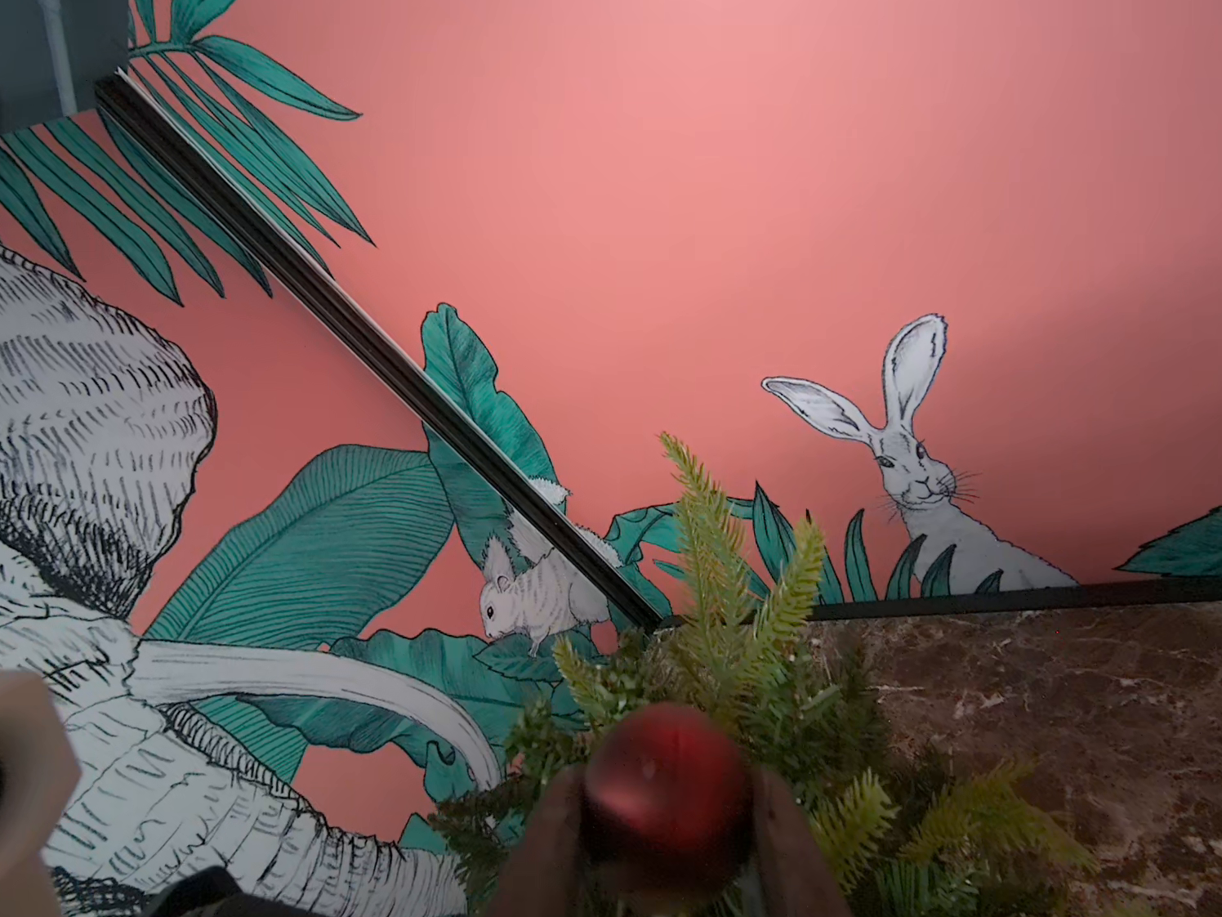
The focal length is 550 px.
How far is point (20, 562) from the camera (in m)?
0.50
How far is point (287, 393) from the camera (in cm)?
66.5
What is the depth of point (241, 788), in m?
0.57
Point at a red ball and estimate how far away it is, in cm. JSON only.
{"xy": [666, 781], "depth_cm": 7.9}
